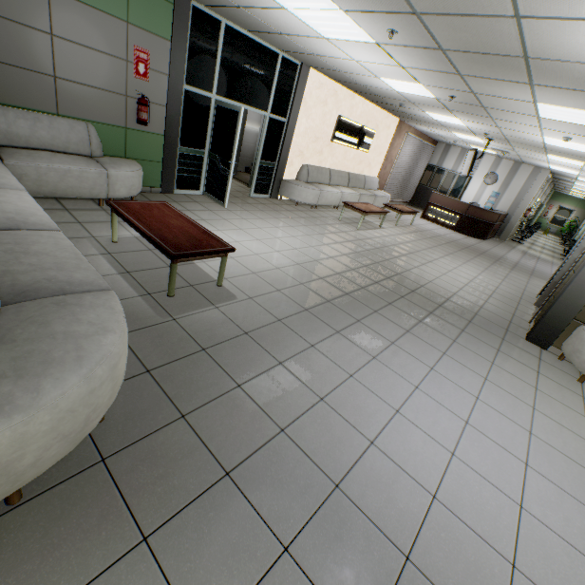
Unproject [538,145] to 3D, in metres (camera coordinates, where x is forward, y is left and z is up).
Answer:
(8.53, -6.84, 4.07)

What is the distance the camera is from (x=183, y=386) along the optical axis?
2.30 meters

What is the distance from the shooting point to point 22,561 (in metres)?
1.29

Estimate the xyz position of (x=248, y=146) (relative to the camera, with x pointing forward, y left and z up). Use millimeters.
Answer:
(11232, 1640, 5392)

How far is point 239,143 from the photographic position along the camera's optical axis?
9.92 metres

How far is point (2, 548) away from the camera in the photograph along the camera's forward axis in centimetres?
130

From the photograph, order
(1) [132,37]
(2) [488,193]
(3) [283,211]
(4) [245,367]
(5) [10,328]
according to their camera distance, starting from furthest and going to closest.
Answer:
(2) [488,193] → (3) [283,211] → (1) [132,37] → (4) [245,367] → (5) [10,328]

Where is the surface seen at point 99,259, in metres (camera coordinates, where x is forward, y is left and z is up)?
(3.50, 2.24, 0.38)

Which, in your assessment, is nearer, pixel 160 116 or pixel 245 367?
pixel 245 367

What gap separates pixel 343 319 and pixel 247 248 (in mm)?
2118

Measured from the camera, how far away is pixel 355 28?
420 centimetres

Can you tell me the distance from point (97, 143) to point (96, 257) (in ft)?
8.71

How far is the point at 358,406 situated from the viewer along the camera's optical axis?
2.62m

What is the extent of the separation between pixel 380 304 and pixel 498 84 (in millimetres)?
3855

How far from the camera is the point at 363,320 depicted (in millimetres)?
3983

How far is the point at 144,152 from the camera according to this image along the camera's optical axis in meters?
5.79

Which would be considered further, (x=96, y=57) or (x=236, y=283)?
(x=96, y=57)

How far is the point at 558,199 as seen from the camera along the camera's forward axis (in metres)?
26.5

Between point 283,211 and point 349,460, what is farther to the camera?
point 283,211

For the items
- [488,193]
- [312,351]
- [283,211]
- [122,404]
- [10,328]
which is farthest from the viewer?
[488,193]

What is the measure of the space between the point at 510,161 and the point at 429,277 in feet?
38.8

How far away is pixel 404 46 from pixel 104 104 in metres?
4.74

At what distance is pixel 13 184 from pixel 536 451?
18.9ft
